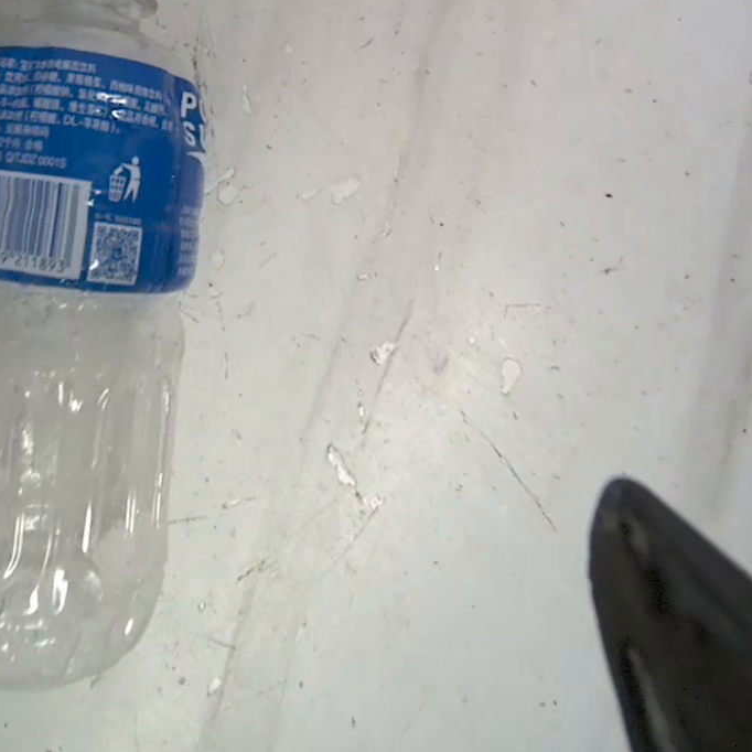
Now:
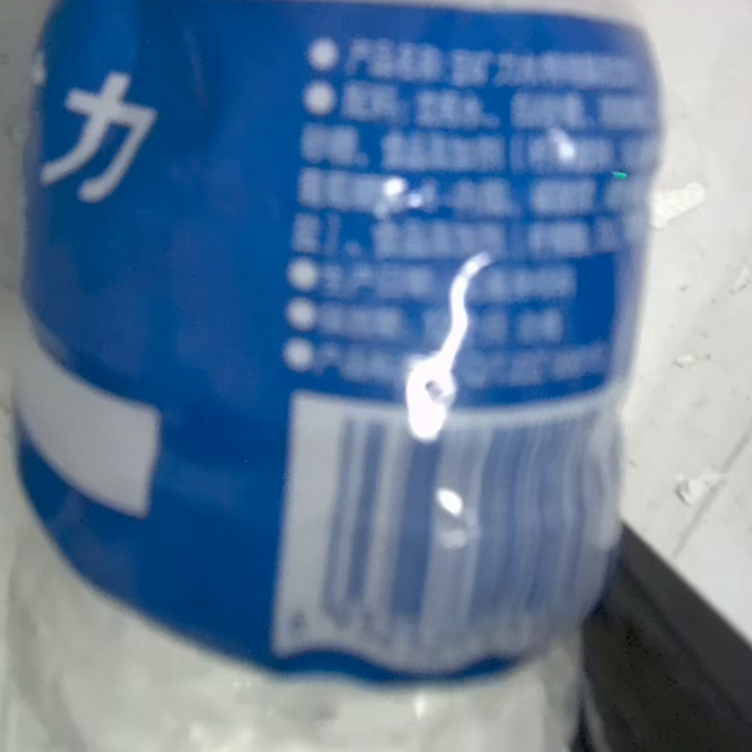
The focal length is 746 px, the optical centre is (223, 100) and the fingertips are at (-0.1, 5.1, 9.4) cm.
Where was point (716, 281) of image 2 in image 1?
[372, 231]
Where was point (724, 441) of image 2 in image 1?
[393, 323]
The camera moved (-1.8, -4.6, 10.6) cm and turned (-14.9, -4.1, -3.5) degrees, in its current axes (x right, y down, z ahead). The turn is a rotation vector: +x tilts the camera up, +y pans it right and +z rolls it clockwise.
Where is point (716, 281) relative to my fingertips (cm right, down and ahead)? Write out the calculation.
Same point in image 1: (372, 231)
Lens distortion: small
Corrected for the turn = (372, 231) rotated by (14.9, 4.1, 3.5) degrees = (424, 47)
Disparity in x = 424 - 716 = -292 px
Pixels from centre = 424 - 223 = 201 px
Depth = (focal length * move right - pixels from centre * move ahead) / disparity = (746 * (-1.8) - 201 * 10.6) / (-292) = (-1342.8 - 2130.6) / (-292) = -3473.4 / (-292) = 11.9 cm
Right of the camera: about 7.9 cm
Down from the camera: about 2.7 cm
Offset = (right, down, depth) - fingertips = (7.9, 2.7, 11.9) - (-0.1, 5.1, 9.4) = (8.0, -2.4, 2.5) cm
Is that point where the fingertips would close? no
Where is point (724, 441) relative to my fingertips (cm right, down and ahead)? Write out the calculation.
Same point in image 1: (393, 323)
Lens distortion: small
Corrected for the turn = (393, 323) rotated by (14.9, 4.1, 3.5) degrees = (434, 136)
Disparity in y = 136 - 441 = -305 px
Pixels from centre = 136 - 100 = 36 px
Depth = (focal length * move down - pixels from centre * move ahead) / disparity = (746 * (-4.6) - 36 * 10.6) / (-305) = (-3431.6 - 381.6) / (-305) = -3813.2 / (-305) = 12.5 cm
Right of the camera: about 8.4 cm
Down from the camera: about 5.4 cm
Offset = (right, down, depth) - fingertips = (8.4, 5.4, 12.5) - (-0.1, 5.1, 9.4) = (8.5, 0.3, 3.1) cm
Is that point where the fingertips would close? no
